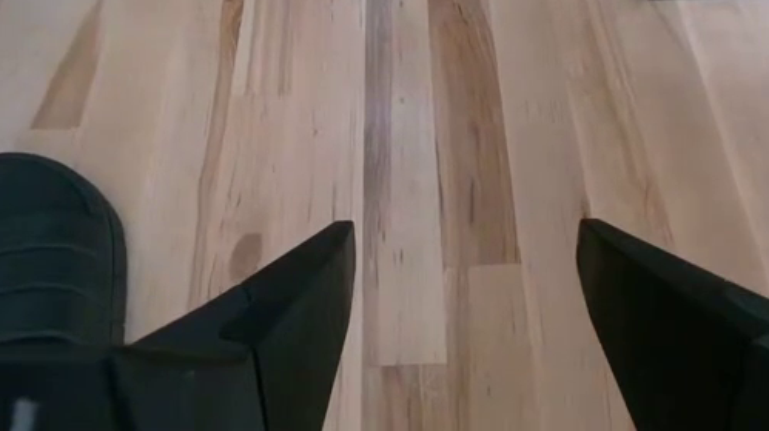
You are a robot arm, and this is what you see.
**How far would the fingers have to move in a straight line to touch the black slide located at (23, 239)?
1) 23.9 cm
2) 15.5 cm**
1

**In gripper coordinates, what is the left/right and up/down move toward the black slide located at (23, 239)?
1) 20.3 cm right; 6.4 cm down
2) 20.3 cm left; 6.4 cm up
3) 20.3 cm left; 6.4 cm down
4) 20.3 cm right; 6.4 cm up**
3

